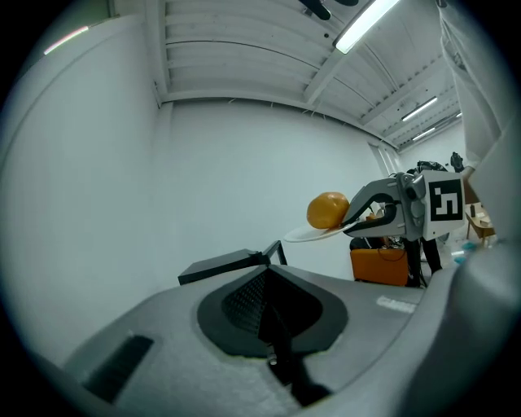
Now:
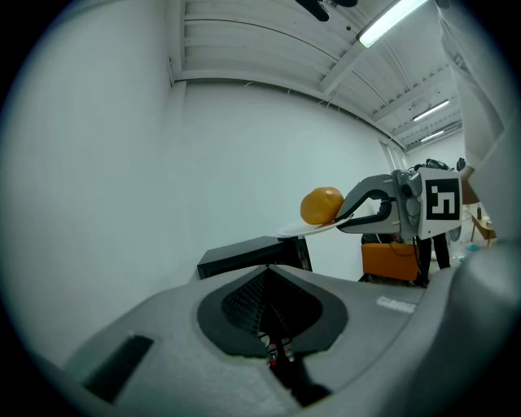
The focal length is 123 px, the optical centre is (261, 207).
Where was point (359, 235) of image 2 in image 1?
[349, 241]
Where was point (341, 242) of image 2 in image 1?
[330, 249]
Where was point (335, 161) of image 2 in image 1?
[320, 170]
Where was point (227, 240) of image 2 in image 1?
[212, 252]
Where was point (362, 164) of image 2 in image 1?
[350, 170]
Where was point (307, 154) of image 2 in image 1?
[289, 166]
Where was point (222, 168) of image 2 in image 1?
[206, 187]
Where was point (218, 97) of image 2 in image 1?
[203, 116]
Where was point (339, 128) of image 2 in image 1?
[324, 135]
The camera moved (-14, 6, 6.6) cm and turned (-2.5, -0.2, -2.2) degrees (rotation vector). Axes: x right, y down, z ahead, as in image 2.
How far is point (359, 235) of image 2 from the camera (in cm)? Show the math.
In image 1: (349, 241)
Lens distortion: too large to triangulate
Depth ≈ 120.3 cm
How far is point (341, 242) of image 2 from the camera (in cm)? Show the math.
In image 1: (330, 249)
Lens distortion: too large to triangulate
Depth ≈ 108.2 cm
